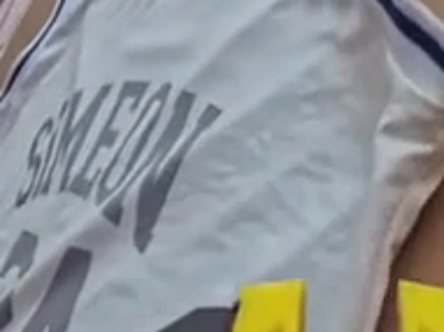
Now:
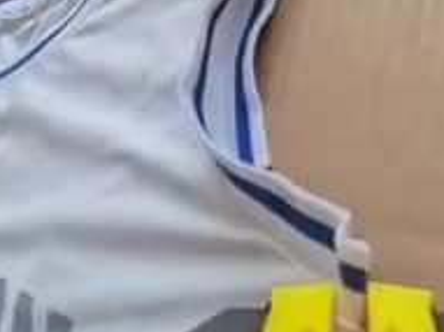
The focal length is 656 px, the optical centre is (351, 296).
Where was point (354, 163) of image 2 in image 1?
out of view
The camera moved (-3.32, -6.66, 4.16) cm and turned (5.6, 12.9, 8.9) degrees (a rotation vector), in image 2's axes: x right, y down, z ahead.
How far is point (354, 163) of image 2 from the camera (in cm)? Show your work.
In image 1: out of view, so can't triangulate
Estimated depth ≈ 24.8 cm
